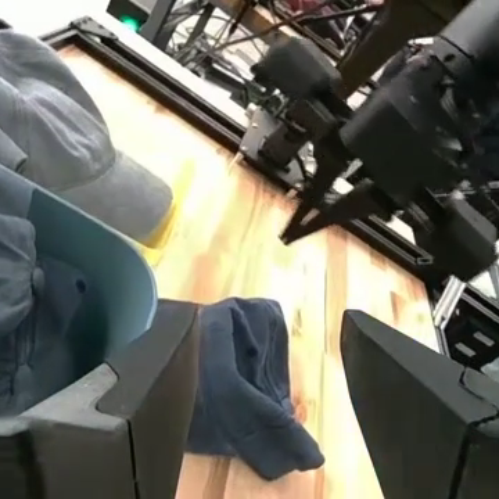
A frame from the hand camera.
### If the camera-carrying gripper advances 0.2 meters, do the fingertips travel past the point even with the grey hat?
No

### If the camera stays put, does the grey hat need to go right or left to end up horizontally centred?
Right

